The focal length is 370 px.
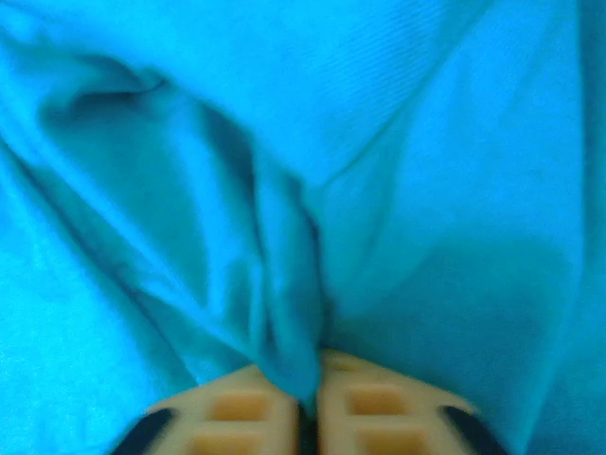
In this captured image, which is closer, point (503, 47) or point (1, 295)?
point (503, 47)

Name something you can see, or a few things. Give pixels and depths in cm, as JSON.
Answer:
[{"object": "t-shirt", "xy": [426, 142], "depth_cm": 7.6}]

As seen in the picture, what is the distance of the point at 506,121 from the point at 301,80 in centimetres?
4.2

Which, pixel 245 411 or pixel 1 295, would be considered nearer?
pixel 245 411

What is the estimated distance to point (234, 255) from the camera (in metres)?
0.085

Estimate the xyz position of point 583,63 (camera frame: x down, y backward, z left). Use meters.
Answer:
(-0.032, -0.070, -0.054)

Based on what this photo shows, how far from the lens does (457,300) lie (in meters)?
0.081

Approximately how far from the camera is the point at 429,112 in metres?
0.075

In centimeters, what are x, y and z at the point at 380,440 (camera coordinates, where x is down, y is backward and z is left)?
(3.4, -5.9, -1.2)

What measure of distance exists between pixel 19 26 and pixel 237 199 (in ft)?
0.210

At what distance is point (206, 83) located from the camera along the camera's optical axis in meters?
0.077

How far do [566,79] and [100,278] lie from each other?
11.6cm

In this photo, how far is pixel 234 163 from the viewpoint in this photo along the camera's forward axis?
0.289 ft

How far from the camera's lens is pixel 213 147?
0.087 meters

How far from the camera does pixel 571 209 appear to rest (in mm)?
73

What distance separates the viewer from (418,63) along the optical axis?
2.80 inches

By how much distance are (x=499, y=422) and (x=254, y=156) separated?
0.263ft
